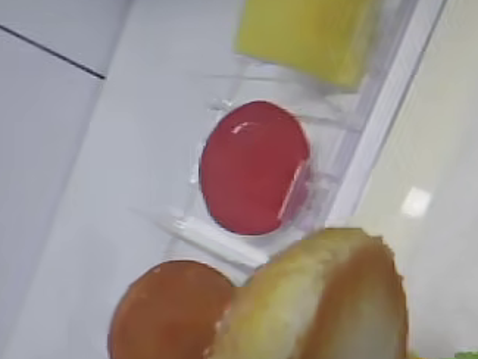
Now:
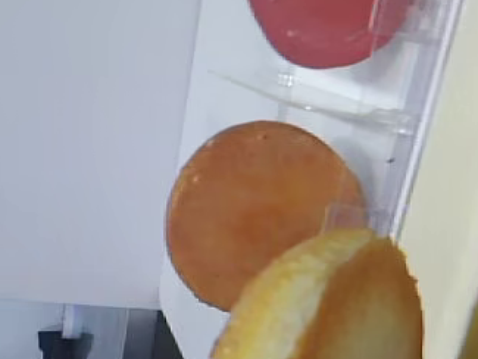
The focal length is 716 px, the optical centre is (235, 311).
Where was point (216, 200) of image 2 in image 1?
[156, 313]
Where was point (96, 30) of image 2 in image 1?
out of view
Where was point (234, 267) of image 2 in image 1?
out of view
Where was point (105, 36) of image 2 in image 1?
out of view
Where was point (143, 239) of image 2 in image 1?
out of view
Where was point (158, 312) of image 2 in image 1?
out of view
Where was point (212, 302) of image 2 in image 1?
out of view
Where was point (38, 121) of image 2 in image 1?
out of view
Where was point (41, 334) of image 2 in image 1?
out of view
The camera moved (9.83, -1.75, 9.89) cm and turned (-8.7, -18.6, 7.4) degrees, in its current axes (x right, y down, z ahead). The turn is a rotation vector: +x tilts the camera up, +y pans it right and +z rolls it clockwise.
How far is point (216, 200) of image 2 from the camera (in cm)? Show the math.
Same point in image 1: (156, 313)
Lens distortion: small
Corrected for the turn = (156, 313) rotated by (8.7, 18.6, -7.4) degrees = (385, 197)
Disparity in x = 385 - 216 = 169 px
Pixels from centre = 385 - 235 = 150 px
Depth = (focal length · move right - pixels from centre · move ahead) / disparity = (716 · 9.83 - 150 · 9.89) / 169 = (7038.28 - 1483.5) / 169 = 5554.78 / 169 = 32.9 cm
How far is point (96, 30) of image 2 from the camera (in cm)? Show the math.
Same point in image 1: out of view, so can't triangulate
Depth by eye ≈ 70.5 cm
